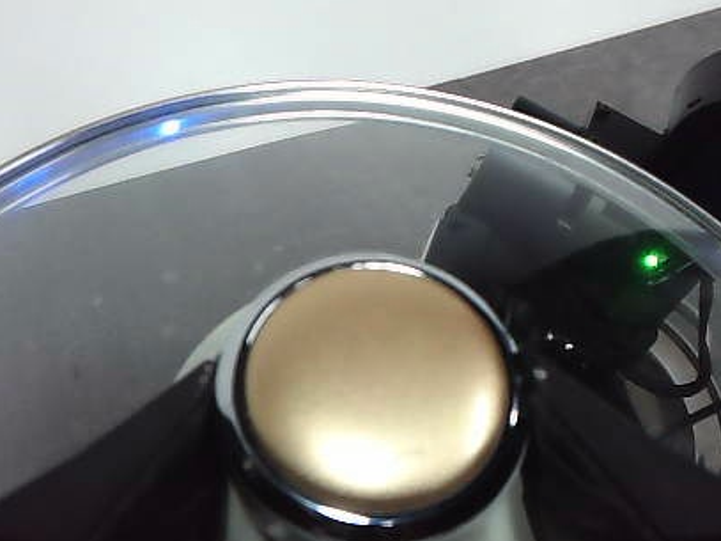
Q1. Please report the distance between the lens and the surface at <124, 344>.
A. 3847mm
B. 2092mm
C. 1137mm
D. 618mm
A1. D.

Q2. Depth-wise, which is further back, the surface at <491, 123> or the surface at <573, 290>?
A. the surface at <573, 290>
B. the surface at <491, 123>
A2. A.

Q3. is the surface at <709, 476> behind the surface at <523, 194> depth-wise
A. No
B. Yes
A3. A.

